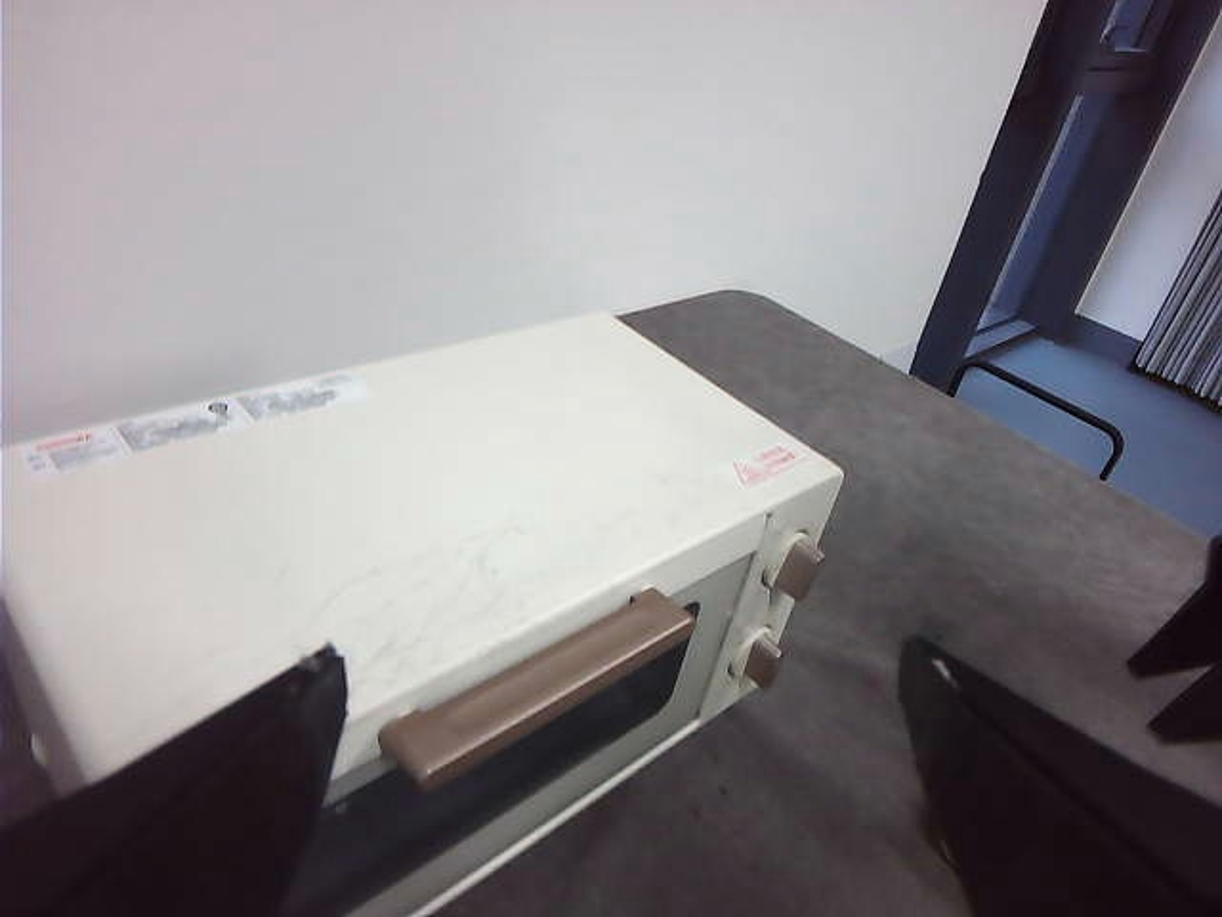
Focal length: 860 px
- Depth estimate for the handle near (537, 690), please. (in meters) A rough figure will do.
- Close to 0.33 m.
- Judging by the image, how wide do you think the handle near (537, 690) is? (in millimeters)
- About 25 mm across.
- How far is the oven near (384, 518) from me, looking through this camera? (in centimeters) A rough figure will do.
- Estimated at 37 cm.
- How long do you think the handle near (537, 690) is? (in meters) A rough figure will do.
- Best guess, 0.14 m.
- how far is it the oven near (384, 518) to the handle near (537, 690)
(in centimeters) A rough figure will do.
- Approximately 11 cm.
